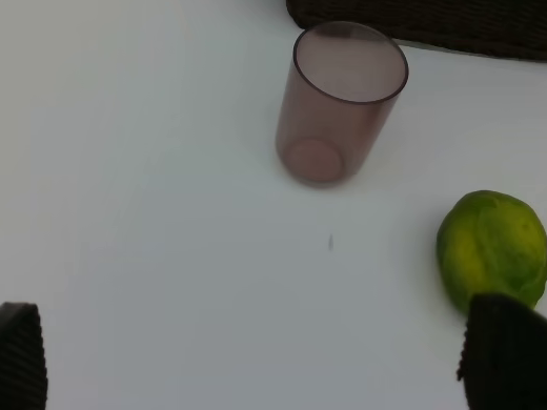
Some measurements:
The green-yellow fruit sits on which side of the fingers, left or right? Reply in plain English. For alignment with the green-yellow fruit, the direction of travel is right.
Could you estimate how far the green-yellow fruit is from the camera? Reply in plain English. From where the picture was taken, the green-yellow fruit is about 36.0 centimeters away.
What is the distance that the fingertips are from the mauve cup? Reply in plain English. Right now, the mauve cup is 24.5 centimeters from the gripper tips.
